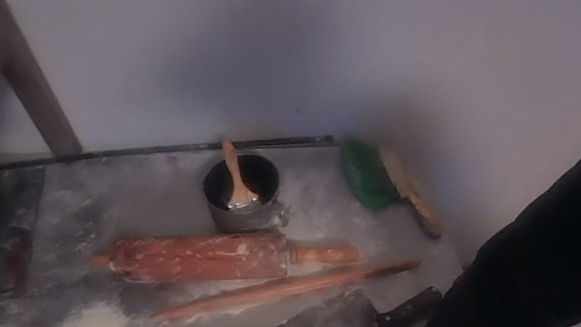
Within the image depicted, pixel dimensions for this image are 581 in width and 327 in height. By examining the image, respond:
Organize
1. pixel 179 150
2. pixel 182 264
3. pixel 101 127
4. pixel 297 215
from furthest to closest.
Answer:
pixel 179 150 → pixel 101 127 → pixel 297 215 → pixel 182 264

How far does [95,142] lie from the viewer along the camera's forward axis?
100.0 centimetres

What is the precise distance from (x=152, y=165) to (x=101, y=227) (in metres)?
0.187

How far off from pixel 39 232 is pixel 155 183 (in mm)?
246

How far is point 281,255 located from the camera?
0.714 metres

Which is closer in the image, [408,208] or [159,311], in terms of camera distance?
[159,311]

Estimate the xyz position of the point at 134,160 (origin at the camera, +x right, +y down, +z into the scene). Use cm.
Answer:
(-37.2, -0.7, 98.9)

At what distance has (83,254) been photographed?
804 mm

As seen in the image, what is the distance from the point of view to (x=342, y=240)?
0.813 m

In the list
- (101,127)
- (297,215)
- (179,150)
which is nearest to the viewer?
(297,215)

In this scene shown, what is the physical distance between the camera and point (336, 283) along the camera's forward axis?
0.740 m

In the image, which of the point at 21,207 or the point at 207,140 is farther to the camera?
the point at 207,140

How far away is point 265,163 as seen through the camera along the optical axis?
843 millimetres

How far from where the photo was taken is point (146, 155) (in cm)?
99.7

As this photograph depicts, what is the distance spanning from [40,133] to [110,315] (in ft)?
1.576

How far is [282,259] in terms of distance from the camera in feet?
2.343

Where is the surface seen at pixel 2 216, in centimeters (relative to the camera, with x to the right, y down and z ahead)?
(-59.7, 11.0, 86.0)

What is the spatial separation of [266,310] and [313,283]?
0.095 metres

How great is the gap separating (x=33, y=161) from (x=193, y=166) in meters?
0.384

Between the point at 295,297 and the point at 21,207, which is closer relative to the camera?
the point at 295,297

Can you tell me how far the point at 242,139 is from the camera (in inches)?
41.31

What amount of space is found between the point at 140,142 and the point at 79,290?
0.383 metres

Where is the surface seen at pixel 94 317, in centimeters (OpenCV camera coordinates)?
(-33.7, 26.4, 71.0)
